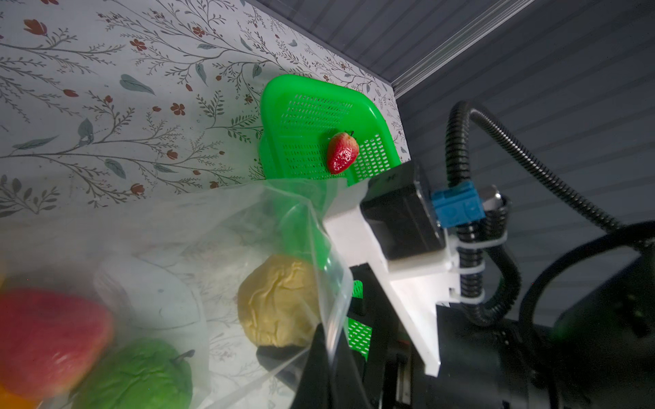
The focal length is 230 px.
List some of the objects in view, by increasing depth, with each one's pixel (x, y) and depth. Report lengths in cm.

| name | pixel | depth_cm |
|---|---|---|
| green plastic basket | [300, 116] | 36.8 |
| red strawberry | [343, 150] | 41.7 |

